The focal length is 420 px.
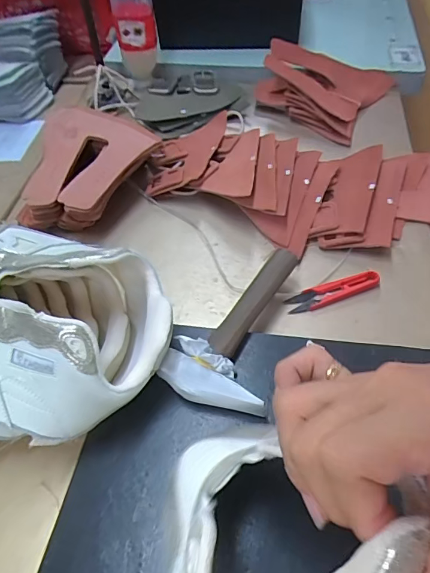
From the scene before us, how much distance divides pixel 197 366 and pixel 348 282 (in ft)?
0.629

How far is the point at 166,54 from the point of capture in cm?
70.9

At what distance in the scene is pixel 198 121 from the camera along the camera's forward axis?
0.632 metres

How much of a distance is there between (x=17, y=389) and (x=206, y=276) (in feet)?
0.752

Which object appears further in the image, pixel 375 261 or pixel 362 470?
pixel 375 261

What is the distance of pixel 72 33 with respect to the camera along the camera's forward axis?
780 millimetres

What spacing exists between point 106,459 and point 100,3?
29.12 inches

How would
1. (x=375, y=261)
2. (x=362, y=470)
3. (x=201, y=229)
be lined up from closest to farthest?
(x=362, y=470), (x=375, y=261), (x=201, y=229)

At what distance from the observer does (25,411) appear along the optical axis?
0.984 ft

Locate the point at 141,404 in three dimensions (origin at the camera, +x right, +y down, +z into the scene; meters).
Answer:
(-0.062, 0.101, 0.359)

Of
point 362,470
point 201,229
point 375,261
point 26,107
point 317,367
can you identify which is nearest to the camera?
point 362,470

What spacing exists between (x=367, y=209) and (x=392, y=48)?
15.58 inches

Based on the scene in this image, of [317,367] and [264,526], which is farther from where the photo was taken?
[264,526]

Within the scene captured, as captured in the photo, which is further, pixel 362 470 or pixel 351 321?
pixel 351 321

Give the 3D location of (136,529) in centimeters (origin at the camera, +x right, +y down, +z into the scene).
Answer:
(-5.6, 17.4, 29.8)

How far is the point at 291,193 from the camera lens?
0.502m

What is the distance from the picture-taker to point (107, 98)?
68.8cm

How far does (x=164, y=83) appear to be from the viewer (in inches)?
24.86

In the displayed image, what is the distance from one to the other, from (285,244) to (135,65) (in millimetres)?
409

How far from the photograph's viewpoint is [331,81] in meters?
0.628

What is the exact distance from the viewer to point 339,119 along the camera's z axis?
590 millimetres

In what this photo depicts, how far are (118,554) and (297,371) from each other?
7.92 inches

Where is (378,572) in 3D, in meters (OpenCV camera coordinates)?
(0.051, 0.089, 0.127)
